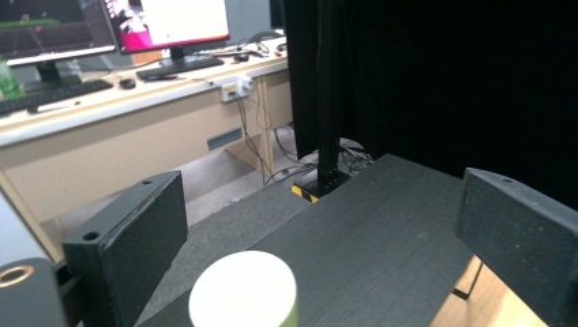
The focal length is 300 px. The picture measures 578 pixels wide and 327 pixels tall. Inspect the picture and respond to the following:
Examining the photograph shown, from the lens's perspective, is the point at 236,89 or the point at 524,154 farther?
the point at 236,89

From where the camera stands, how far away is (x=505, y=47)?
37.02 inches

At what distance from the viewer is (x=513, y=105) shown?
3.180 ft

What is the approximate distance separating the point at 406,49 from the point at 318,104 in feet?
1.71

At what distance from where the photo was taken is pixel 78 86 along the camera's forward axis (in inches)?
56.18

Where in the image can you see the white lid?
(243, 289)

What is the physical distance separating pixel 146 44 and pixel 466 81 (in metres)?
1.62

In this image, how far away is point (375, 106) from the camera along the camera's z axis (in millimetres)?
1443

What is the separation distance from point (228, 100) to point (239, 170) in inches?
33.59

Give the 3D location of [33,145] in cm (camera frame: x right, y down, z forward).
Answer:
(-107.1, -8.0, 123.0)

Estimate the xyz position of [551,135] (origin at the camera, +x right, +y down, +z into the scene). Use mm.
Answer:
(816, -90, 916)

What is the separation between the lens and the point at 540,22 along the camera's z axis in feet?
2.82

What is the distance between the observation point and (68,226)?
1.88m

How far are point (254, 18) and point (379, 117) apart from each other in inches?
164.15

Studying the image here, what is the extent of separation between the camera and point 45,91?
1.37m

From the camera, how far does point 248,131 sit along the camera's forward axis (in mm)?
1849

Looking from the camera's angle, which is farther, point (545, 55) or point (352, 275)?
point (545, 55)

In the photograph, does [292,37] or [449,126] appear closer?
[449,126]
